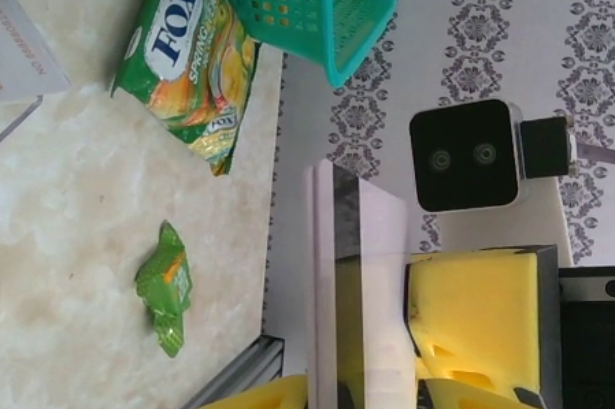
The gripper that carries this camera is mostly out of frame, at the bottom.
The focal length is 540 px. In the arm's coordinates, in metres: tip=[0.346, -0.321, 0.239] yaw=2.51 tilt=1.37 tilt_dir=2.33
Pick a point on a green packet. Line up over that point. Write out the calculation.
Green packet: pixel (165, 275)
Where the gripper would land: (372, 402)
Gap right in the image ≈ 0.196 m (measured in the arm's xy plane; from this camera angle, the point appears left of the landing spot)
Gap up in the image ≈ -0.192 m (measured in the arm's xy plane; from this camera angle, the point appears above the landing spot)
Image right, in the arm's axes = (cos(yaw), sin(yaw)) = (cos(2.51), sin(2.51)) = (-0.807, 0.590)
Image up, in the arm's axes = (-sin(yaw), cos(yaw)) = (-0.590, -0.807)
Move = gap right × image right + gap up × image up = 0.196 × (-0.807, 0.590) + (-0.192) × (-0.590, -0.807) = (-0.045, 0.271) m
Target = tip + move = (0.346, -0.321) + (-0.045, 0.271) = (0.301, -0.050) m
Distance to move = √((-0.045)² + 0.271²) = 0.275 m
Lined up already (within 0.02 m)? 0.275 ≥ 0.02, so no
